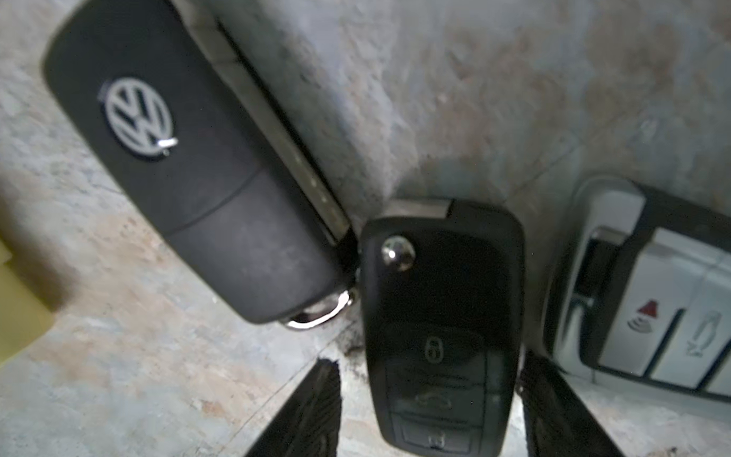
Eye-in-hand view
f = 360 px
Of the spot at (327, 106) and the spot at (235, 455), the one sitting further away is the spot at (235, 455).
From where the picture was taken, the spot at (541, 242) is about 76 mm away.
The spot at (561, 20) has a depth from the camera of 62 mm.
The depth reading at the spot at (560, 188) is 71 mm.
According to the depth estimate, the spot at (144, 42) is 68 mm from the camera.
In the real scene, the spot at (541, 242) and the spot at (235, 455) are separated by 115 mm, point to point.
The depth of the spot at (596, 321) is 67 mm.
